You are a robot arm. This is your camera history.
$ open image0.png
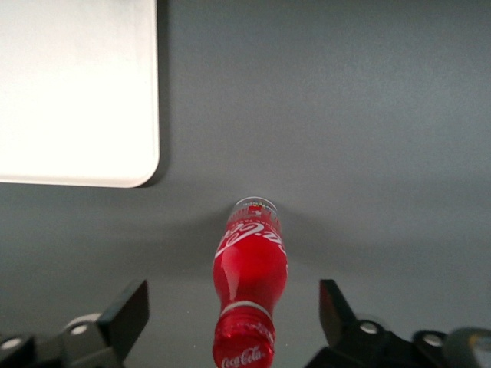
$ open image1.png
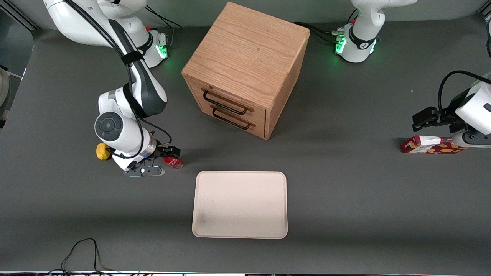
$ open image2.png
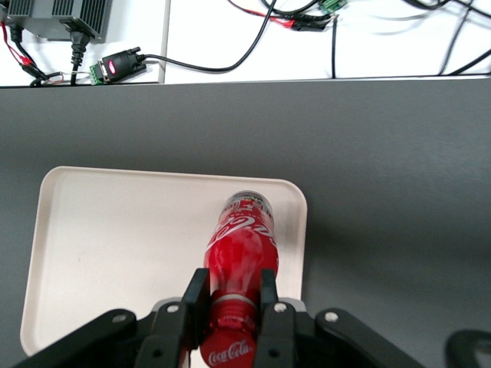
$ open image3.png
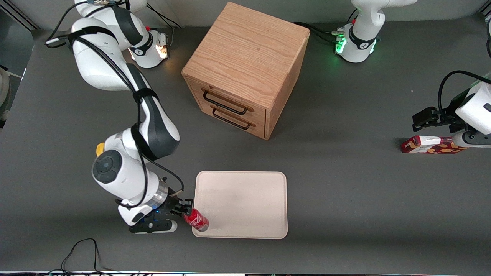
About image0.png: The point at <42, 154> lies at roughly 290 mm from the camera.
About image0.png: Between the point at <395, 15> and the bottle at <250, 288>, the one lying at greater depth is the point at <395, 15>.
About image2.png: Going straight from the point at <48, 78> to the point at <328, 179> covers 436 mm.
